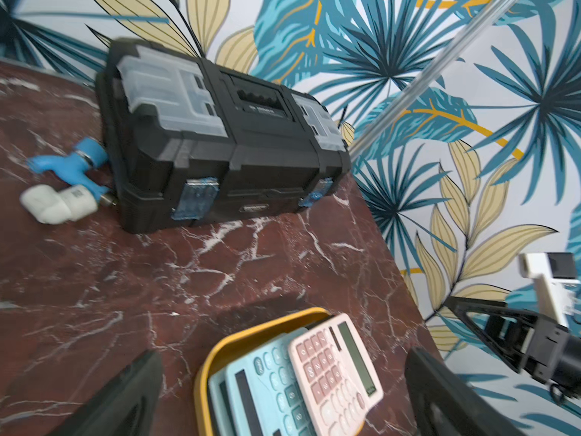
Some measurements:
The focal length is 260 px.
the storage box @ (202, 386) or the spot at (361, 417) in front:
storage box @ (202, 386)
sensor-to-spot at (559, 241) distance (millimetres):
569
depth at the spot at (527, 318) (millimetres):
300
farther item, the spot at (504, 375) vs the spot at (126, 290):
spot at (504, 375)
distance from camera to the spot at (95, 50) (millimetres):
443
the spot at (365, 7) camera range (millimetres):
564
